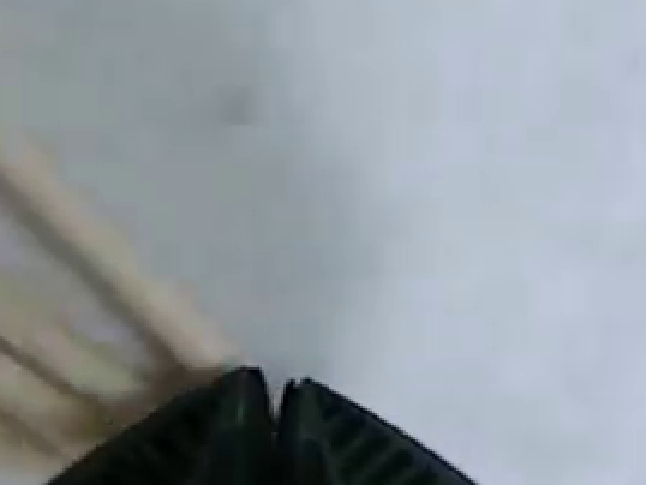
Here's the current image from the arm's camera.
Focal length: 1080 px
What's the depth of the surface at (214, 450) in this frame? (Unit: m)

0.115 m

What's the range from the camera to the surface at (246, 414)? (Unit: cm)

12.2 cm

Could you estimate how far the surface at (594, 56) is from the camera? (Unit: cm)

12.8 cm

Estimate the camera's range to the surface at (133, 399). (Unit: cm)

13.6 cm

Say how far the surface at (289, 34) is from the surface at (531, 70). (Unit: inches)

1.1 in

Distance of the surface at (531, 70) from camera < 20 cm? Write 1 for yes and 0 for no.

1

